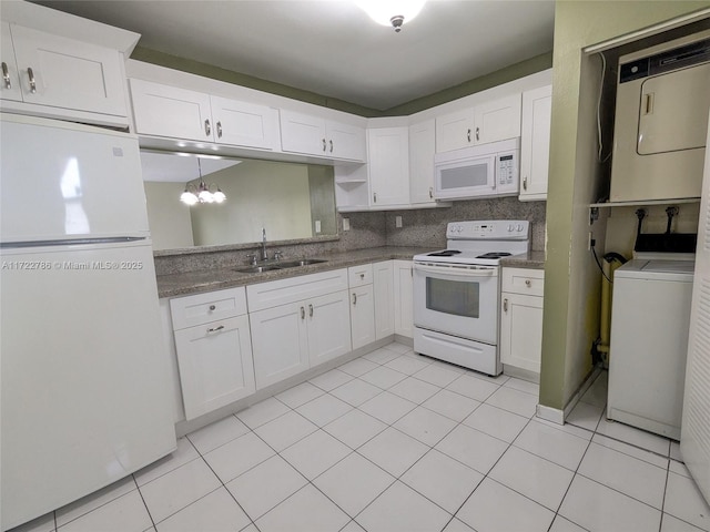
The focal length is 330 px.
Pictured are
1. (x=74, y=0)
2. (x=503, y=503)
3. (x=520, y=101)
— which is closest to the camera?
(x=503, y=503)

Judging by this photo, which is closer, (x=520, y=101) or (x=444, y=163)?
(x=520, y=101)

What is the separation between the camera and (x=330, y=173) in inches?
130

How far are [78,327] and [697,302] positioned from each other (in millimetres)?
2731

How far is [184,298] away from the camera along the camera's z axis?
1.86 meters

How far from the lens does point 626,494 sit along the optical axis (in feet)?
4.66

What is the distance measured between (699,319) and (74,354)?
2.73 metres

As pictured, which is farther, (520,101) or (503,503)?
(520,101)

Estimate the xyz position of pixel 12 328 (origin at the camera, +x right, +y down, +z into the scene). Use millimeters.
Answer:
(-1339, 245, 1287)

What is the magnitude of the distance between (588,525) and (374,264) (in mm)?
2093

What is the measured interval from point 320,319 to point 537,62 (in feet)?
8.67

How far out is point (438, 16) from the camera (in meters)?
1.99

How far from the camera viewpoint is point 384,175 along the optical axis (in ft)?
10.6

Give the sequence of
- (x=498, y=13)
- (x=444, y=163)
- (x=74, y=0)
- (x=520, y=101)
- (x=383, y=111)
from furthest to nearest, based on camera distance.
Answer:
1. (x=383, y=111)
2. (x=444, y=163)
3. (x=520, y=101)
4. (x=498, y=13)
5. (x=74, y=0)

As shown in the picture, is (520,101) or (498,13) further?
(520,101)

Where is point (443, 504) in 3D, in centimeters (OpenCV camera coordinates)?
(38, 103, 142)

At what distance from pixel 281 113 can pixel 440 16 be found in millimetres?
1257

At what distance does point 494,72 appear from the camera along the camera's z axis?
111 inches

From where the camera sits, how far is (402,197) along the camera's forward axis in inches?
127

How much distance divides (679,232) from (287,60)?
2.89 metres

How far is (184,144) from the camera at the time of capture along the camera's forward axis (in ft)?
7.10

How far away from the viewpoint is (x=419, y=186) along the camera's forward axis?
312 cm

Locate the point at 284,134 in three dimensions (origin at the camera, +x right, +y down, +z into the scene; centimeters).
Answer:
(-55, -102, 256)
